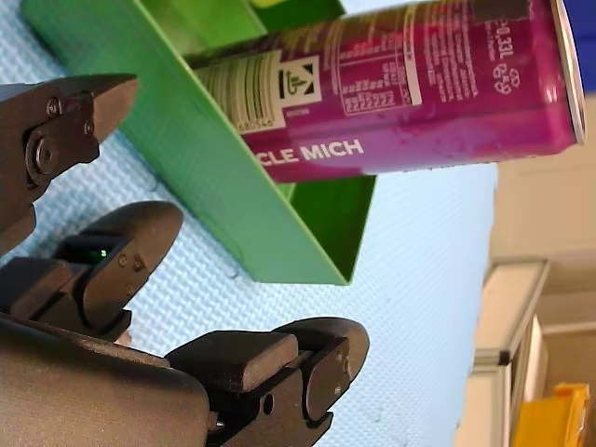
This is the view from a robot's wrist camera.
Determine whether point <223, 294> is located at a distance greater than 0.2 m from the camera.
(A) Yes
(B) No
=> (A)
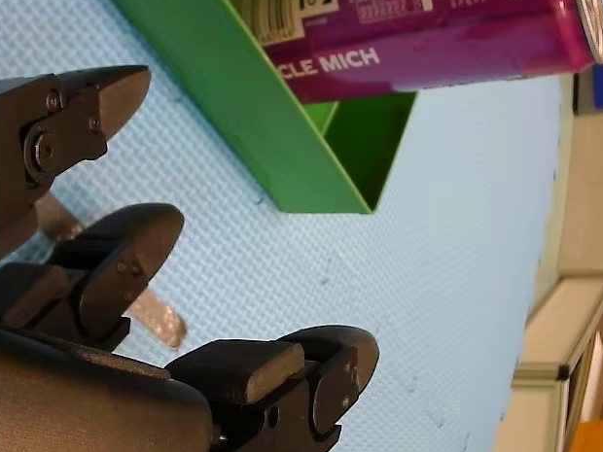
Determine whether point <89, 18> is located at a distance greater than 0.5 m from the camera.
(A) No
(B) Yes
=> (A)
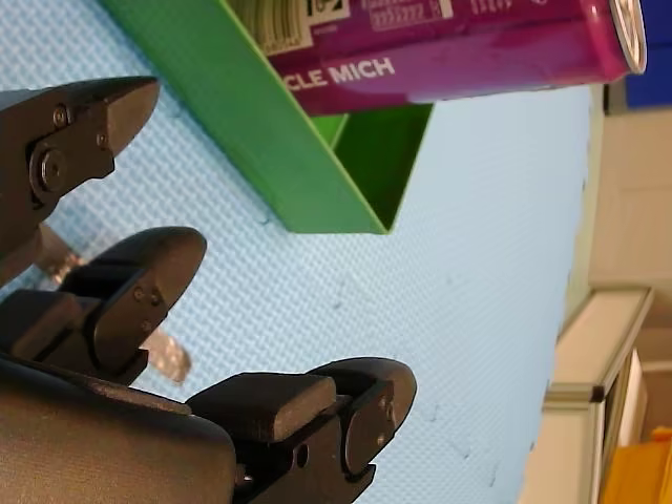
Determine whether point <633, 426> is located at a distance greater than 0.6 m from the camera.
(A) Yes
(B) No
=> (A)
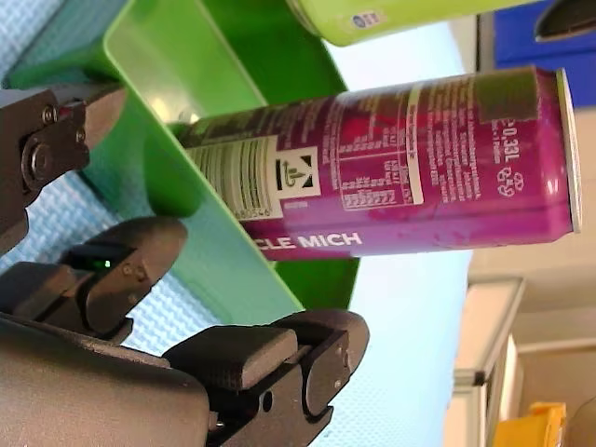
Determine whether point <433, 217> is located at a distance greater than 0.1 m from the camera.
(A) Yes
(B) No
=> (A)
